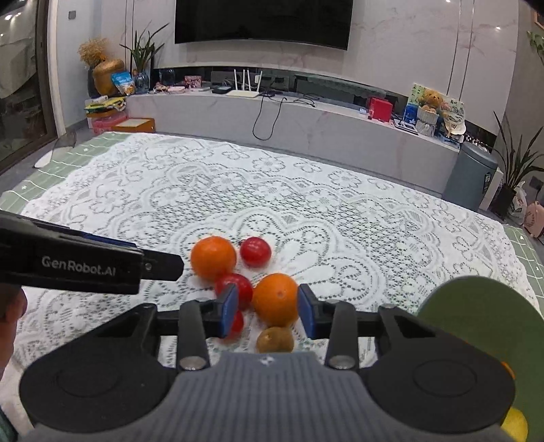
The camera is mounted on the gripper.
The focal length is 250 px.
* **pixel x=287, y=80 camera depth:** 150 cm
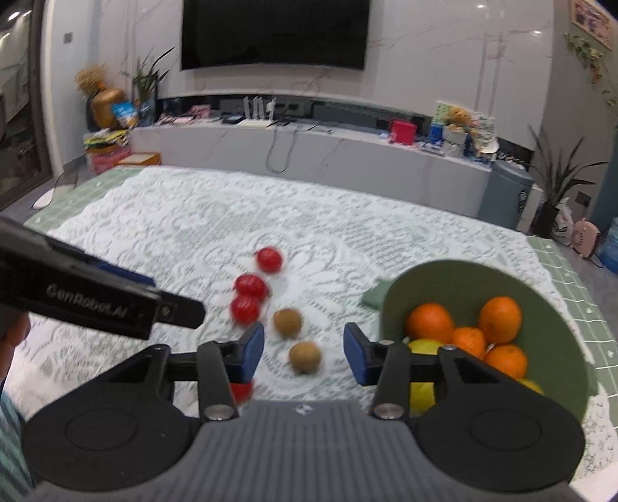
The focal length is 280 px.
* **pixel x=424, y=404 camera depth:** 17 cm
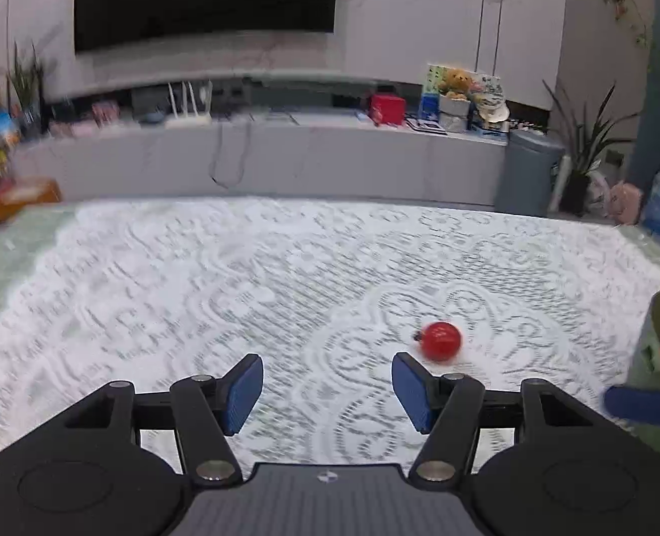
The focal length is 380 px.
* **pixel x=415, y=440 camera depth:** 22 cm
